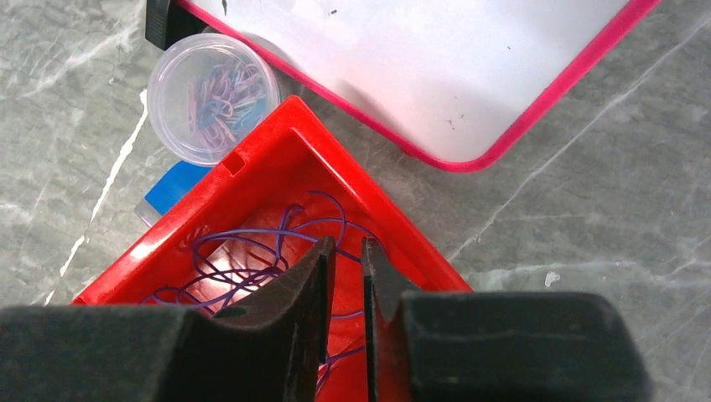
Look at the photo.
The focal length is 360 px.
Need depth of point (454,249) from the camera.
8.4 inches
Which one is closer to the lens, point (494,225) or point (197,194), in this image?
point (197,194)
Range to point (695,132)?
7.9 inches
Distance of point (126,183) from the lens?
8.8 inches
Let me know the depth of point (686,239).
8.1 inches
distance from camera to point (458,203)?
8.3 inches
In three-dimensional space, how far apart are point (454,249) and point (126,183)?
8.1 inches
